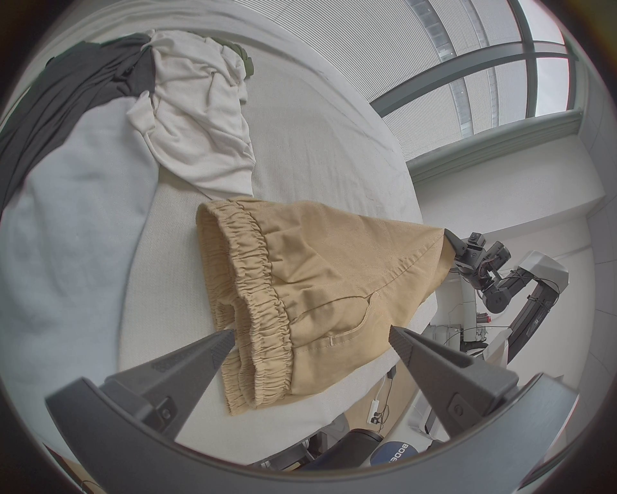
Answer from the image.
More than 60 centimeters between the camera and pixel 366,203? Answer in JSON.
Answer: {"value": false}
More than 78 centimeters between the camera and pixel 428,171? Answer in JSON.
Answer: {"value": true}
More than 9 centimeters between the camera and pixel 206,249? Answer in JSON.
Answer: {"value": true}
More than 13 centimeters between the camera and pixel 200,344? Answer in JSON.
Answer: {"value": false}
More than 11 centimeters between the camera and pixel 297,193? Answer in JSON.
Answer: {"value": true}
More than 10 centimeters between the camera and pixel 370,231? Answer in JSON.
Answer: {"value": true}
